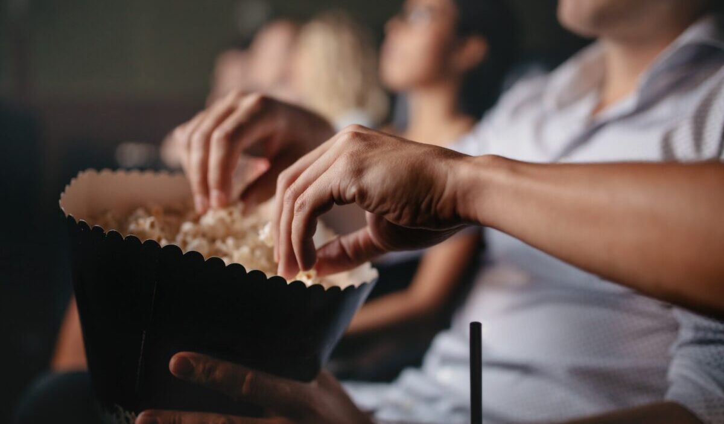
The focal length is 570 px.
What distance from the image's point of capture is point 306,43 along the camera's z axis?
2486 millimetres

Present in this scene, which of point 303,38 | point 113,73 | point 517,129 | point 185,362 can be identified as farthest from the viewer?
point 113,73

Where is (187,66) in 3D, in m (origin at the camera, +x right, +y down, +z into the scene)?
(-1.03, -0.86, 3.35)

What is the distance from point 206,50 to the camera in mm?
3312

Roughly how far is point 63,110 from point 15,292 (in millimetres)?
2017

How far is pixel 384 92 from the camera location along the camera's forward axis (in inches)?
85.4

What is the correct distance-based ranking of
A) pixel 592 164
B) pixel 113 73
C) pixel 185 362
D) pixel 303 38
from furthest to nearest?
pixel 113 73 > pixel 303 38 > pixel 185 362 > pixel 592 164

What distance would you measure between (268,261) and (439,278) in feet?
1.86

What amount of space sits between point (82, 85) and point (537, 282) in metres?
3.00

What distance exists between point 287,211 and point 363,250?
0.10 metres

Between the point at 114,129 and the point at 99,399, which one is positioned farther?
the point at 114,129

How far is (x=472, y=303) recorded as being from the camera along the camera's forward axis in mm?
1025

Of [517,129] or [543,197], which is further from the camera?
[517,129]

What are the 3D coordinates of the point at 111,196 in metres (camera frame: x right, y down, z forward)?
(-0.28, -0.02, 0.63)

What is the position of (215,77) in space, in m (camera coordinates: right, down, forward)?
(-0.87, -0.80, 3.35)

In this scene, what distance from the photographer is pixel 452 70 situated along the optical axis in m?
1.29

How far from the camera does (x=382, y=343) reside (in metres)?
1.11

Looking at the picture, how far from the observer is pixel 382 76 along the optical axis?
2041 mm

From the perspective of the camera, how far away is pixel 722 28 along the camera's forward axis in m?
0.69

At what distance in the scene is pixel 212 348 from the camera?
479 millimetres

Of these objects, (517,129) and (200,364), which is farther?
(517,129)

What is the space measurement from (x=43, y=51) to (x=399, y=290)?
2.40 meters

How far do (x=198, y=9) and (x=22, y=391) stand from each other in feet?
9.29
